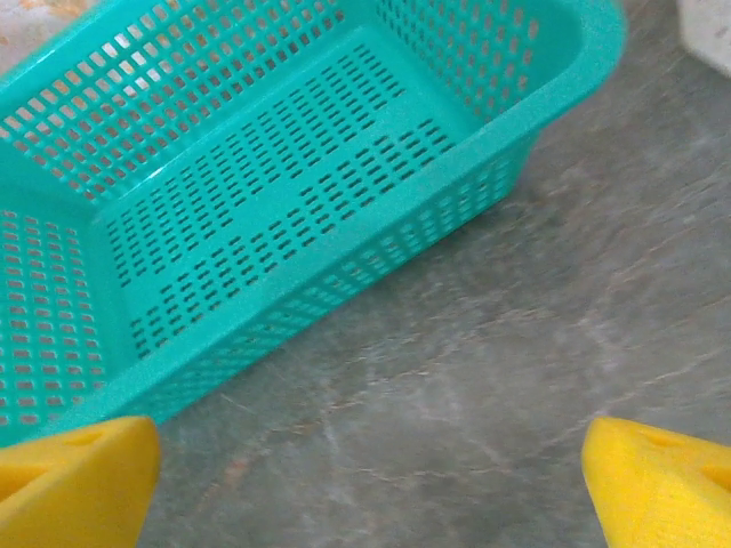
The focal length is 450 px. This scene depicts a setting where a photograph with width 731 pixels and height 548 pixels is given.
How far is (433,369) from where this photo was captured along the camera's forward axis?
0.779 ft

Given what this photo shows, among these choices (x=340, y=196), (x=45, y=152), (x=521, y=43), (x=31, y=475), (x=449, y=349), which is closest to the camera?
(x=31, y=475)

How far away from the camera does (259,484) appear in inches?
9.64

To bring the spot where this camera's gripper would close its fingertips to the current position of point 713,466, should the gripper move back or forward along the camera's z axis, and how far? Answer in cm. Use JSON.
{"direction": "back", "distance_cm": 2.3}

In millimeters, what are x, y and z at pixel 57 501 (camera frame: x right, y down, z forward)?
(-46, 34, 65)

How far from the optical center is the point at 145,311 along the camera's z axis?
30.9cm

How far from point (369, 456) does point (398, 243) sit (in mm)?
111

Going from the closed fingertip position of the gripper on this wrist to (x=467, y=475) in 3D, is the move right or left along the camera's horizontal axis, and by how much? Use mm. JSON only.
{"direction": "right", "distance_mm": 47}

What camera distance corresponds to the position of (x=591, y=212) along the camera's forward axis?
24.1 centimetres

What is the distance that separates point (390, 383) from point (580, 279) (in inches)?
4.49

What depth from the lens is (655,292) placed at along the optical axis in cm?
21.6

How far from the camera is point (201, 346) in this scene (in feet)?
0.541

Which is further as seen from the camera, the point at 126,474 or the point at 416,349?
the point at 416,349

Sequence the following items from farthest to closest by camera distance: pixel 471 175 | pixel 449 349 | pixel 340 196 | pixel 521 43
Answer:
pixel 340 196, pixel 449 349, pixel 521 43, pixel 471 175

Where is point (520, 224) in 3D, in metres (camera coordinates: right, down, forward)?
(0.085, -0.026, 0.251)

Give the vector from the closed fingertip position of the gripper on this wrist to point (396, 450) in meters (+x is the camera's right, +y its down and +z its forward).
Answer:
(0.013, 0.057, 0.135)

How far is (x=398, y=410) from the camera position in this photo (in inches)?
9.27

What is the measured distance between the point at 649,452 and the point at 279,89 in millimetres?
344

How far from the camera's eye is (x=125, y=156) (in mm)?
341

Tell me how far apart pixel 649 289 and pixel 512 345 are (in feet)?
0.234

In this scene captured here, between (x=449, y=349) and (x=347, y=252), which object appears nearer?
(x=347, y=252)

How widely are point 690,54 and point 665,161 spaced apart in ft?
0.240

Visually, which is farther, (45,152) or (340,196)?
(45,152)

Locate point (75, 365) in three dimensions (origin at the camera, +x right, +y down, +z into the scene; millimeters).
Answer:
(-176, 57, 265)

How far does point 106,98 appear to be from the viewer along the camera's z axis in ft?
1.008

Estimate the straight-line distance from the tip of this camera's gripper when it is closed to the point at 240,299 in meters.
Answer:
0.092

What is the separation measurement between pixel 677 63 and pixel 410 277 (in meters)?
0.198
